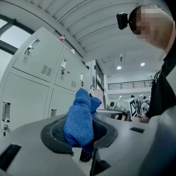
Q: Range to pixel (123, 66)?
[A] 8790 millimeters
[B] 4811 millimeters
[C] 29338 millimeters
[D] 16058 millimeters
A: B
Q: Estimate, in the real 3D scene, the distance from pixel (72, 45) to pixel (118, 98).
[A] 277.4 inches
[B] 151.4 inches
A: A
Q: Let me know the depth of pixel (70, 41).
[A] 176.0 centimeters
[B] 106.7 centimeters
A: B
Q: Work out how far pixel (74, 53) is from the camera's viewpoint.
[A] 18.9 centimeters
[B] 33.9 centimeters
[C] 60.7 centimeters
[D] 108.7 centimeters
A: C
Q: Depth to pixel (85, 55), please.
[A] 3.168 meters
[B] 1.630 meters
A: B
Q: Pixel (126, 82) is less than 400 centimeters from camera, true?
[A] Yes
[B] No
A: B
